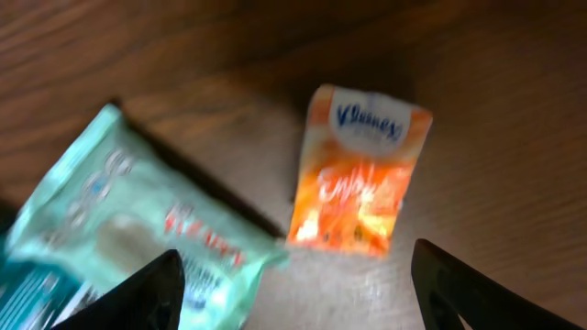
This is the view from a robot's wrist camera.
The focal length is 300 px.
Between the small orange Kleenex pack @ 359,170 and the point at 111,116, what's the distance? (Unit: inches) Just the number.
5.1
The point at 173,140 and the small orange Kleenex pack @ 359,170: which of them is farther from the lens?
point at 173,140
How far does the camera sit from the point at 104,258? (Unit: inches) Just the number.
5.4
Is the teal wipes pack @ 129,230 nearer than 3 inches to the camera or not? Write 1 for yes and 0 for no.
0
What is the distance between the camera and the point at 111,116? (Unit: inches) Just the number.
6.1
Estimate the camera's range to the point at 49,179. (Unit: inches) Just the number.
5.8
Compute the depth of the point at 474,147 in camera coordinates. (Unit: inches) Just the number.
6.0
